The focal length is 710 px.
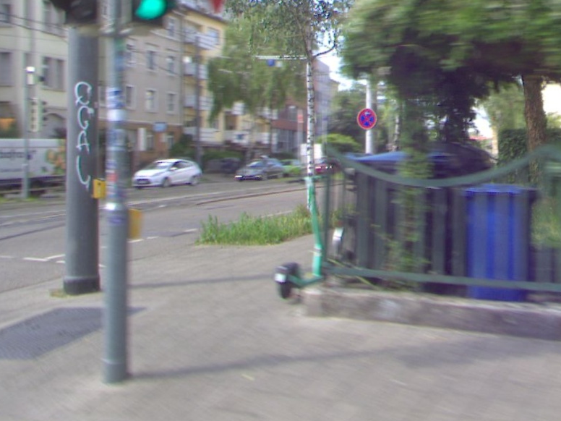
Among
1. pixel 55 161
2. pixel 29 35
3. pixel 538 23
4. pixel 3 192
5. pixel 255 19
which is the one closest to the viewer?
pixel 538 23

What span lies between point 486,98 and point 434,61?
11.6 feet

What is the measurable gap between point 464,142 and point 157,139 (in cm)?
5559

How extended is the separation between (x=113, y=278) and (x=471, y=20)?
5769 mm

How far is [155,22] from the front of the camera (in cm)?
486

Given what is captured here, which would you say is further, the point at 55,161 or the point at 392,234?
the point at 55,161

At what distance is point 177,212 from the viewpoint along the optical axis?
20315 millimetres

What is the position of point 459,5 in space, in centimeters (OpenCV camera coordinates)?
(137, -152, 525)

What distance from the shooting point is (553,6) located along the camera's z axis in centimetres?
491

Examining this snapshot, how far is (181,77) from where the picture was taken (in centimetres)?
6639

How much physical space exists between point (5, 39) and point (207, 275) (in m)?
41.8

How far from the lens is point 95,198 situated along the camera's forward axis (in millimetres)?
8364

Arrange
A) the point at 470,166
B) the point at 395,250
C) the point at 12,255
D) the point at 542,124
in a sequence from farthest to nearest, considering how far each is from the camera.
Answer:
the point at 542,124 → the point at 12,255 → the point at 470,166 → the point at 395,250

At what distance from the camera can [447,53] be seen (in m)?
5.53

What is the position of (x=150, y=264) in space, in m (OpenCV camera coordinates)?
(-1.73, 0.70, 10.50)

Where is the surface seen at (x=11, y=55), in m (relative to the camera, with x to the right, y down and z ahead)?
(-15.94, -9.21, 46.57)

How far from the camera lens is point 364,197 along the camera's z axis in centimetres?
611

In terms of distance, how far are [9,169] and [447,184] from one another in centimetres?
2572

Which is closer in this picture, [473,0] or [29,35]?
[473,0]

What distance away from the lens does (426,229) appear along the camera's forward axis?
6.10m

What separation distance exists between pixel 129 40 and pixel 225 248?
7.05 meters

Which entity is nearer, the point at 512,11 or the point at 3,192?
the point at 512,11

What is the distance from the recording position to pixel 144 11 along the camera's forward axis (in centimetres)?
486
